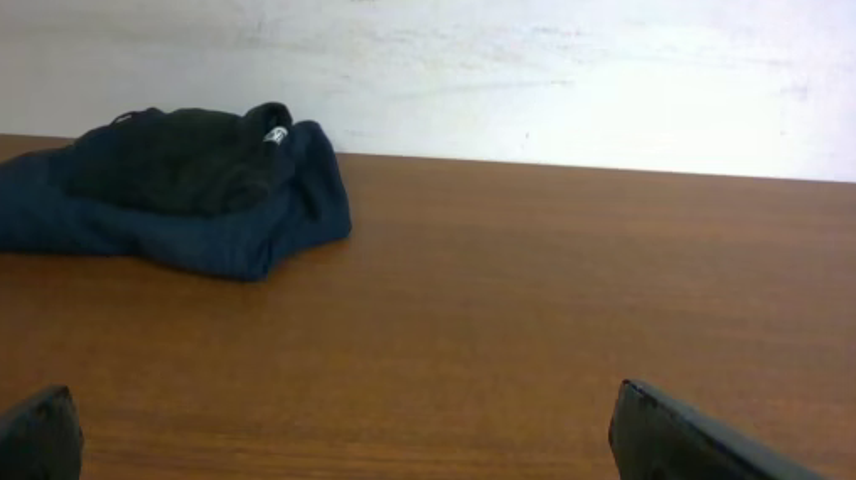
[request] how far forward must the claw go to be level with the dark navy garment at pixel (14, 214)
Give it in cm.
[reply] about 30.0 cm
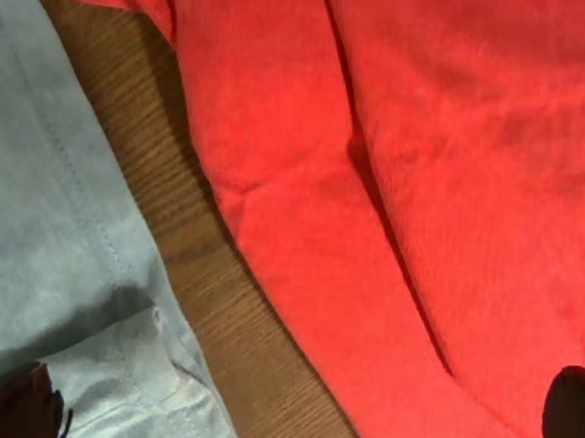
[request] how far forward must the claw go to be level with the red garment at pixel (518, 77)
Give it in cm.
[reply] about 13.0 cm
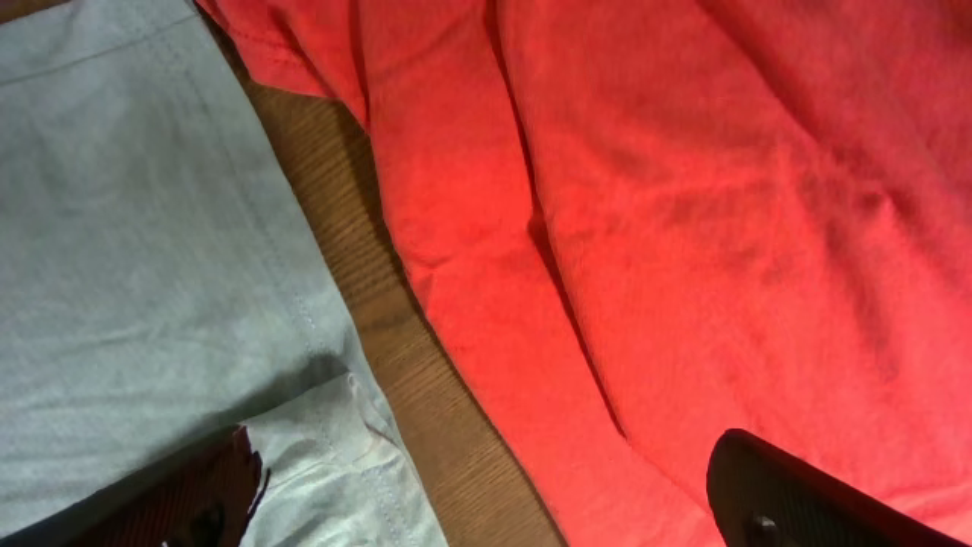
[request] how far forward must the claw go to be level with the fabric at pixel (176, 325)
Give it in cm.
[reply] about 8.8 cm
